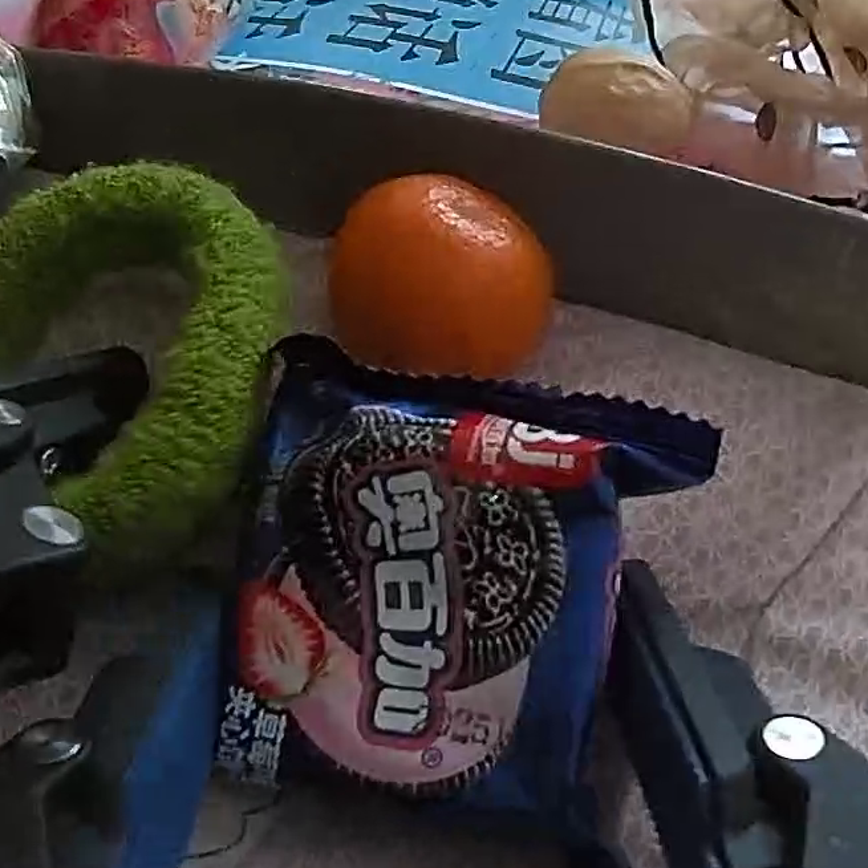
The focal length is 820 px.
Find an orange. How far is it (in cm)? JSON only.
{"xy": [435, 274], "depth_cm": 13.1}
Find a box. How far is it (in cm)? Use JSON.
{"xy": [848, 297], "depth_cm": 14.4}
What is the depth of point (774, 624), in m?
0.117
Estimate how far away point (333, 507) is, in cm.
10.5
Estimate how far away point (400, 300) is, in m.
0.132
